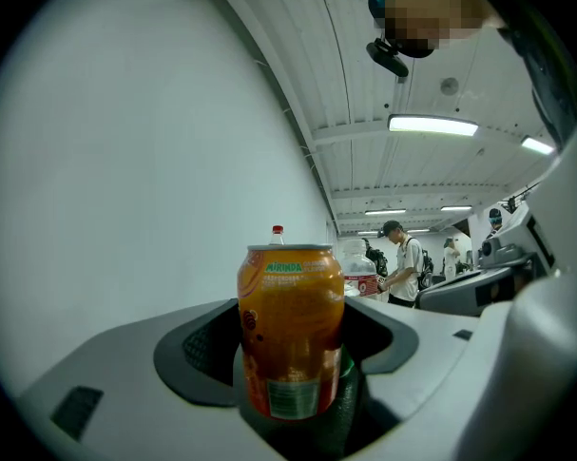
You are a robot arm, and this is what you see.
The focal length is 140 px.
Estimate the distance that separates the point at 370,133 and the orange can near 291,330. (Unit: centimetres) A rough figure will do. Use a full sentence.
The direct distance between the point at 370,133 and the orange can near 291,330 works out to 207 centimetres.
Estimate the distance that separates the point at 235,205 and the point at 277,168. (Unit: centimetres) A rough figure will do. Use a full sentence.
The direct distance between the point at 235,205 and the point at 277,168 works out to 61 centimetres.
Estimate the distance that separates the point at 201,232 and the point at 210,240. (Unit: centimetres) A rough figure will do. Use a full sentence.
The direct distance between the point at 201,232 and the point at 210,240 works out to 5 centimetres.
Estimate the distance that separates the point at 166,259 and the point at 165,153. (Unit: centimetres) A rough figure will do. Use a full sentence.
The direct distance between the point at 166,259 and the point at 165,153 works out to 33 centimetres.
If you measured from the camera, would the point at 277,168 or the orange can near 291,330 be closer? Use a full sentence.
Comparing the point at 277,168 with the orange can near 291,330, the nearer to the camera is the orange can near 291,330.
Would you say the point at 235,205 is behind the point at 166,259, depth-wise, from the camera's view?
Yes.
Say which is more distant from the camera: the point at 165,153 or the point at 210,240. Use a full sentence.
As for the point at 165,153 and the point at 210,240, the farther away is the point at 210,240.
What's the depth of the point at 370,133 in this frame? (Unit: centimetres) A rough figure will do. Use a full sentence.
The photo places the point at 370,133 at a depth of 139 centimetres.
